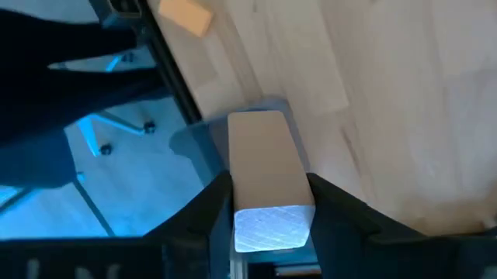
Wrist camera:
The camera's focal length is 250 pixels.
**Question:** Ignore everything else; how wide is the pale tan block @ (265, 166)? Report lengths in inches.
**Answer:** 1.1 inches.

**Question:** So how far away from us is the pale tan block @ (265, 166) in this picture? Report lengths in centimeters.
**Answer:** 9.9 centimeters.

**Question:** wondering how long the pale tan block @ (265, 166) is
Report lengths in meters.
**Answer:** 0.066 meters.

